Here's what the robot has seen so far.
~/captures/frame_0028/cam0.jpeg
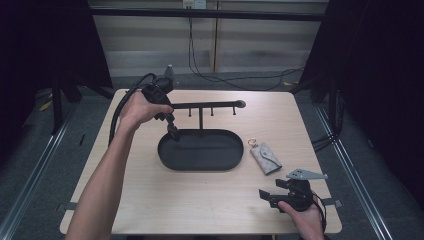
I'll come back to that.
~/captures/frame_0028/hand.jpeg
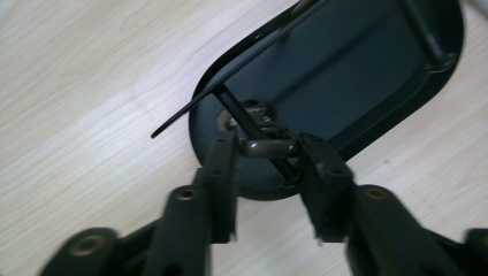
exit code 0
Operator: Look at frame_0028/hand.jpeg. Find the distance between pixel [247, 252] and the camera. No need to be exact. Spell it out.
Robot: two hundred seventy-nine millimetres
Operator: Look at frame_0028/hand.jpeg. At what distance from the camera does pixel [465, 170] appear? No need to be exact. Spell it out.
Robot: two hundred ninety-four millimetres
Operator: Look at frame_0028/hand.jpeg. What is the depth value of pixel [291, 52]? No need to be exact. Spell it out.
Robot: two hundred fifty-six millimetres
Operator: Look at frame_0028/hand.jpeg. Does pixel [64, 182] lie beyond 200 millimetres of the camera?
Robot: yes
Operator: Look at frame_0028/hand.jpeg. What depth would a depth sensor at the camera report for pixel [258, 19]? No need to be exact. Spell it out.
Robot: two hundred fifty-one millimetres
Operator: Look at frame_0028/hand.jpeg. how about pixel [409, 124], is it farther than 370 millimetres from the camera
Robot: no
